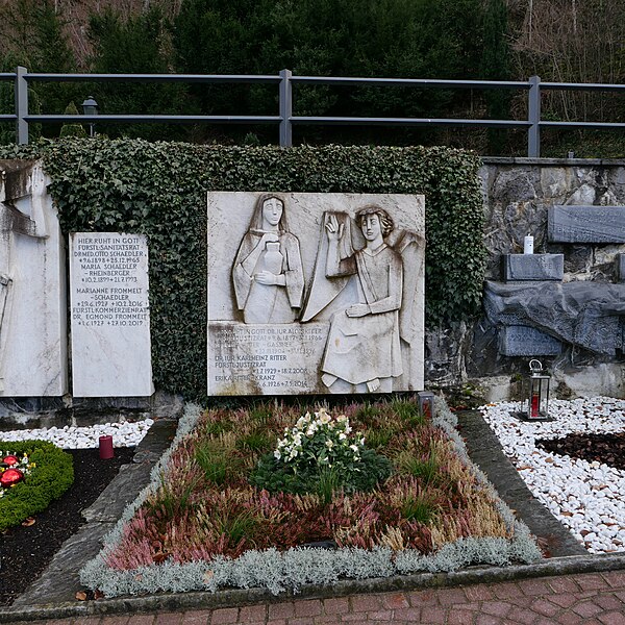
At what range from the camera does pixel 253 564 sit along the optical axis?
3.11m

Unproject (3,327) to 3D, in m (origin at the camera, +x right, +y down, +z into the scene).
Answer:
(-3.23, 0.16, 5.94)

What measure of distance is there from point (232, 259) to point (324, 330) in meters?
1.24

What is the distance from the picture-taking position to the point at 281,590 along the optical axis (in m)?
3.05

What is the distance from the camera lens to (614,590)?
310 cm

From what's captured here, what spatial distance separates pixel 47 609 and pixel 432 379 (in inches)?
183

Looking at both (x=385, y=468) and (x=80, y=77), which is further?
(x=80, y=77)

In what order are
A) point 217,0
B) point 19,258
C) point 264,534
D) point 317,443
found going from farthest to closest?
point 217,0 → point 19,258 → point 317,443 → point 264,534

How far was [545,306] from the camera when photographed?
629 cm

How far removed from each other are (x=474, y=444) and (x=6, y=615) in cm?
393

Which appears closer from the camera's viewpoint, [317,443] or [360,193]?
[317,443]

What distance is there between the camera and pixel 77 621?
2928 mm

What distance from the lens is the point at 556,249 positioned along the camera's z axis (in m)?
6.68

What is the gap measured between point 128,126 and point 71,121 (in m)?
7.85

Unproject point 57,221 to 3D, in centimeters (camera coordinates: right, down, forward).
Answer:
(-268, -96, 598)

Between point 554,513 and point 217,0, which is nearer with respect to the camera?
point 554,513

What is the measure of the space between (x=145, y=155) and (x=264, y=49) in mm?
9271

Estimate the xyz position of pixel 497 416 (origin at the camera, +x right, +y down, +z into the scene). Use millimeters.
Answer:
(1989, 1115, 6109)

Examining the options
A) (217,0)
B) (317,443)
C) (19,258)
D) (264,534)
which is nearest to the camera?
(264,534)

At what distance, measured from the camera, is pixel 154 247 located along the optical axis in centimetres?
612

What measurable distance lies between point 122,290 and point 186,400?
1.41 meters

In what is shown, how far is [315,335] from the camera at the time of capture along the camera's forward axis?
6.16 m

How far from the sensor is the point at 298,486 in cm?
392
